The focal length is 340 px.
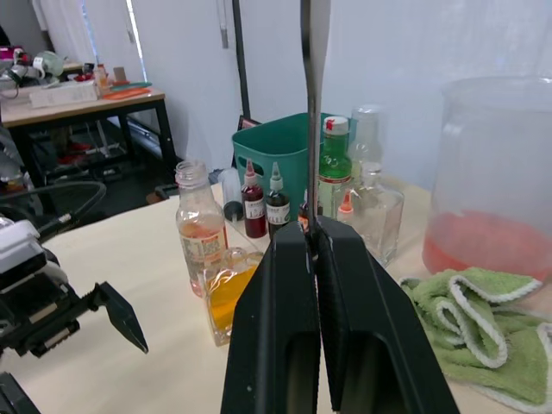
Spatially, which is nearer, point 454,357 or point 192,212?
point 454,357

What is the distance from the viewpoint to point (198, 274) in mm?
429

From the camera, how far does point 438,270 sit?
0.47 m

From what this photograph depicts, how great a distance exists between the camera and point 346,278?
0.07 metres

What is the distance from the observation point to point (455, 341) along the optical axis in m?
0.37

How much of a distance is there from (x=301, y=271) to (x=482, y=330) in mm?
381

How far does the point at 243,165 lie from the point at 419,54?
48.1cm

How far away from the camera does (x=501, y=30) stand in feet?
2.02

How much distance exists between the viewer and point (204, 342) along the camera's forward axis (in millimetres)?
422

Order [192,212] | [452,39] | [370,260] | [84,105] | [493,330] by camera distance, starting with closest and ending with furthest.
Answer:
[370,260], [493,330], [192,212], [452,39], [84,105]

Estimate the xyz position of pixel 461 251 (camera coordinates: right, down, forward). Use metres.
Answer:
(0.239, 0.062, 0.434)

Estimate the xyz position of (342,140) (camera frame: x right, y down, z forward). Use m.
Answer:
(0.109, -0.104, 0.553)

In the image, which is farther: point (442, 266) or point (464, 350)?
point (442, 266)

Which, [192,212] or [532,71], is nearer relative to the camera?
[192,212]

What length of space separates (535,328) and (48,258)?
0.52m

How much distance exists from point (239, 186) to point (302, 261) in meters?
0.67

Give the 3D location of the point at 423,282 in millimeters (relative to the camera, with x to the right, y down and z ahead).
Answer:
(184, 99, 422)

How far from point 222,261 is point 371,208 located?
21.6cm

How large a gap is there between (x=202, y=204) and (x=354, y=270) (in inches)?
15.06

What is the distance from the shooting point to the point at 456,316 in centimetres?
35.9

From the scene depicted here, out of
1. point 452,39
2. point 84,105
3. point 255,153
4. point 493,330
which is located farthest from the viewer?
point 84,105

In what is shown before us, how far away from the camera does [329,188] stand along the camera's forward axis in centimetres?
55.5

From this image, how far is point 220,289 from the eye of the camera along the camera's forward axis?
40.0 cm
